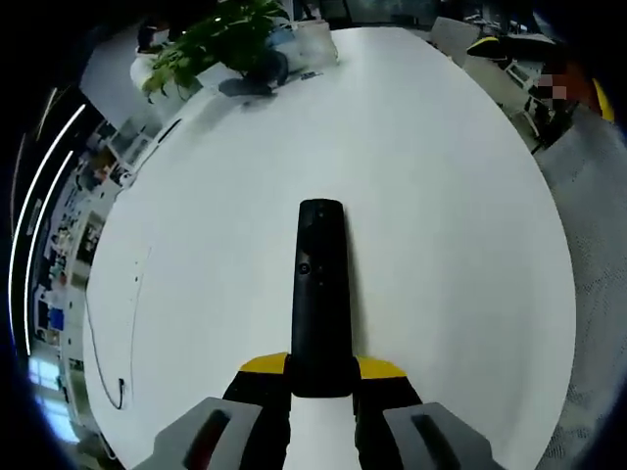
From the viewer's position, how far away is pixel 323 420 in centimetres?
12.4

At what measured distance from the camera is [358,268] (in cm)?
16.5

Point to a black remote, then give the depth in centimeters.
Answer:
[320, 294], 12.8 centimeters

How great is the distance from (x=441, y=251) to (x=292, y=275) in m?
0.128

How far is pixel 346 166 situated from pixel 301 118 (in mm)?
136

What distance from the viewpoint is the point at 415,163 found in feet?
0.616

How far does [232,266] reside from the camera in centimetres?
19.7

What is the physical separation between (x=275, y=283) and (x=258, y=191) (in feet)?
0.372

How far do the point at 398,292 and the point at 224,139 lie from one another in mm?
365

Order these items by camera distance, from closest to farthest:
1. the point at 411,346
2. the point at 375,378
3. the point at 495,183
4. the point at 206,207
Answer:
the point at 375,378, the point at 411,346, the point at 495,183, the point at 206,207

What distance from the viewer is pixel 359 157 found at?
0.681ft

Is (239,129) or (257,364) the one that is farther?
(239,129)

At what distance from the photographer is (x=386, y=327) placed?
14.2 cm

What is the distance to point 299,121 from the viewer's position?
26.3 cm

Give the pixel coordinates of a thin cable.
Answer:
(95,339)

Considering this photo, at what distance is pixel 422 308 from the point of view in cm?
14.0

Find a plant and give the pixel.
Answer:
[220, 39]

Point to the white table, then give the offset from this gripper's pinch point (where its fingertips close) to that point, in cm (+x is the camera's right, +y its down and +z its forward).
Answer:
[431, 196], offset (10.3, -10.0, 4.6)

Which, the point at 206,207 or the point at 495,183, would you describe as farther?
the point at 206,207

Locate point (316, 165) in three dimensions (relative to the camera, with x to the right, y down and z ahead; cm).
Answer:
(-0.7, -9.3, 21.7)

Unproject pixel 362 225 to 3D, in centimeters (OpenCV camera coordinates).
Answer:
(3.4, -2.1, 17.7)
